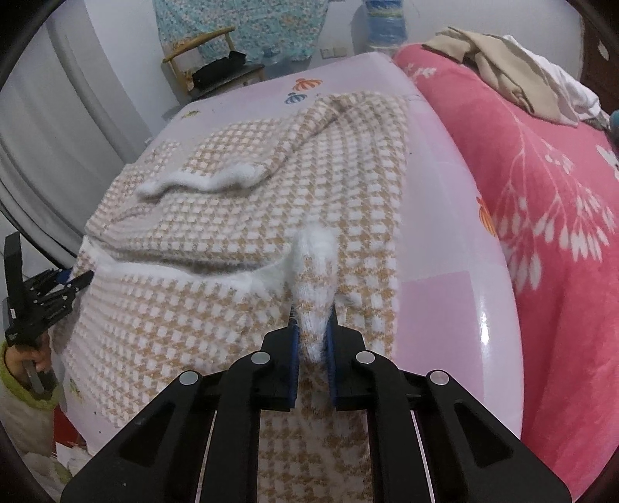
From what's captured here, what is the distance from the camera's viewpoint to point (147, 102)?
110.8 centimetres

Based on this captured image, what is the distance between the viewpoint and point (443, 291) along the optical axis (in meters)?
0.13

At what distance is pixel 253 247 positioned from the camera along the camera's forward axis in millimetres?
148

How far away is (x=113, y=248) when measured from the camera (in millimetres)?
195

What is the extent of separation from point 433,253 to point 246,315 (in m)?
0.12

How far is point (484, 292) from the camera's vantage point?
0.398 ft

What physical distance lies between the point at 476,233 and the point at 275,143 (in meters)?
0.18

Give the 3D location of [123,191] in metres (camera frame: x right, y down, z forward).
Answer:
(-0.288, -0.095, 0.257)

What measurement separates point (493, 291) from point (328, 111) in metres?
0.21

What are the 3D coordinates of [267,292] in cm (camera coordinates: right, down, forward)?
(-2.8, 2.2, 13.5)

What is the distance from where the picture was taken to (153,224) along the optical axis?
7.26 inches

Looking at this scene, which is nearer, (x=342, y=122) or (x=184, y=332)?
(x=184, y=332)

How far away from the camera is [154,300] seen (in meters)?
0.15

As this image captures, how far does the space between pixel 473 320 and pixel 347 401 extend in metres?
0.10

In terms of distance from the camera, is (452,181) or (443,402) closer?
(443,402)

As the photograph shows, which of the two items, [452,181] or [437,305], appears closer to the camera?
[437,305]

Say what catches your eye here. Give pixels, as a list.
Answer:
- red flowered blanket [542,193]

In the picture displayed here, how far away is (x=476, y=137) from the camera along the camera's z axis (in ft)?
0.60
